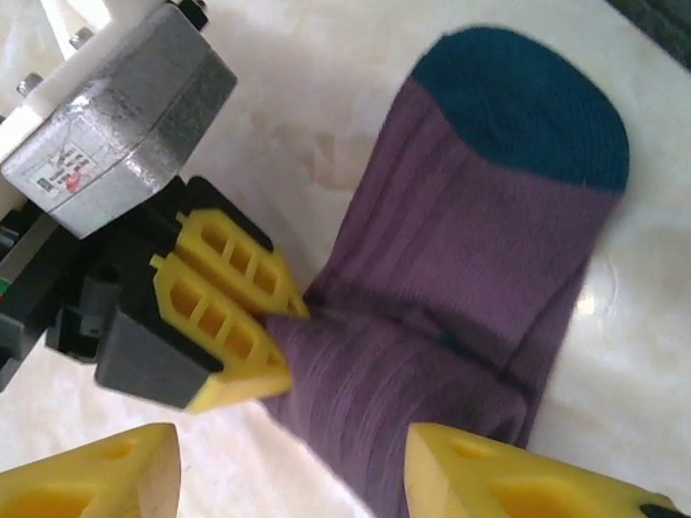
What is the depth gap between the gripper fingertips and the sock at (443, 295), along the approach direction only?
8.6 cm
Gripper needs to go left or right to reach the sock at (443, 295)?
Right
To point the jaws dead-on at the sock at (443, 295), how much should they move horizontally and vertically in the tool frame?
Right by 5.1 cm; down by 2.1 cm
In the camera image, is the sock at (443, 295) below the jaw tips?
No
